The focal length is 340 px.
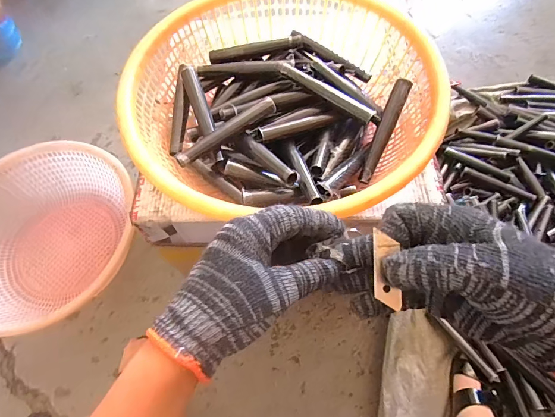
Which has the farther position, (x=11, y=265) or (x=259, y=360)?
(x=11, y=265)

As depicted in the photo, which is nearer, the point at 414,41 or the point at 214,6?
the point at 414,41

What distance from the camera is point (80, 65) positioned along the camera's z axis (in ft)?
3.415

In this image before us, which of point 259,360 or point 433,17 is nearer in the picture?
point 259,360

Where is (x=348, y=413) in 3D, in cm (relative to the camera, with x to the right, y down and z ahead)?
(12.9, 37.5, 63.0)

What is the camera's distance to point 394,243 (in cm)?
22.0

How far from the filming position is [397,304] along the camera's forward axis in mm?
215

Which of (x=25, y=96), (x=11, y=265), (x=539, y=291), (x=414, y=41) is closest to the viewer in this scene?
(x=539, y=291)

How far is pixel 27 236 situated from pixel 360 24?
2.728ft

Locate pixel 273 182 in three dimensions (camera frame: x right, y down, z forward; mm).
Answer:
(-6, -35, 451)

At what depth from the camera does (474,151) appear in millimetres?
775

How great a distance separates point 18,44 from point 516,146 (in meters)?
1.448

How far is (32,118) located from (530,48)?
1453mm

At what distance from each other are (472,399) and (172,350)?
23.70 inches

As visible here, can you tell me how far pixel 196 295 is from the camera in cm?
20.9

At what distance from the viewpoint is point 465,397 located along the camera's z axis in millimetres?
589

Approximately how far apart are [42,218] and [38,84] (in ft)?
1.638

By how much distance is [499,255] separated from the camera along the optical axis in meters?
0.185

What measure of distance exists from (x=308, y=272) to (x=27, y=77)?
121.5 cm

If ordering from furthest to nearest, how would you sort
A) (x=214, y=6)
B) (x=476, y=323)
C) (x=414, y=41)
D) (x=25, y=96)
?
(x=25, y=96)
(x=214, y=6)
(x=414, y=41)
(x=476, y=323)

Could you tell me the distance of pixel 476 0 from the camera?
1.098 meters

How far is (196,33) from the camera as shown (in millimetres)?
520

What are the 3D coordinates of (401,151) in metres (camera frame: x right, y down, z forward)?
(0.171, -0.079, 0.472)
